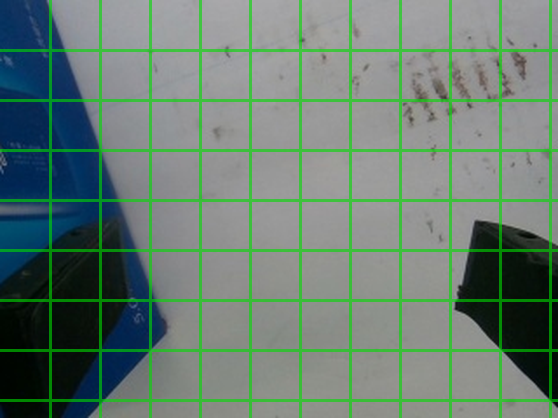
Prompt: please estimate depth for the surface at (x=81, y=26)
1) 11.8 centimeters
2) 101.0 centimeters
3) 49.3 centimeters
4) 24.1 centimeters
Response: 4) 24.1 centimeters

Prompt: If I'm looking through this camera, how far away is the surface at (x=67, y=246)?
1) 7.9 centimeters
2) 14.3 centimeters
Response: 1) 7.9 centimeters

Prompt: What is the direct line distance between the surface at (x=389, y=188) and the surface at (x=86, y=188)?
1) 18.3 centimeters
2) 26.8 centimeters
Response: 1) 18.3 centimeters

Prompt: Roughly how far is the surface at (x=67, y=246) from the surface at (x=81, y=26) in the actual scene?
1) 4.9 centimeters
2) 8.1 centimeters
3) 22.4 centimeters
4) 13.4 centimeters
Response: 3) 22.4 centimeters

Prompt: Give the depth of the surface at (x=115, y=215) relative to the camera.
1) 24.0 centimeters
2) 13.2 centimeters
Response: 1) 24.0 centimeters

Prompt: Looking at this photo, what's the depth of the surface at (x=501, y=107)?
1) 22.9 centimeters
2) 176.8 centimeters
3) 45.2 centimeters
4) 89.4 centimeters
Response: 1) 22.9 centimeters

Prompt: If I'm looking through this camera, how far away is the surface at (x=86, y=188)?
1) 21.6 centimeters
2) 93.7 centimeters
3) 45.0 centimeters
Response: 1) 21.6 centimeters

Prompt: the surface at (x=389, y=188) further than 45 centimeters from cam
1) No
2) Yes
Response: 1) No

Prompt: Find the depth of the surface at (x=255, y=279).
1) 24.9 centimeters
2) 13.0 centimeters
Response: 1) 24.9 centimeters

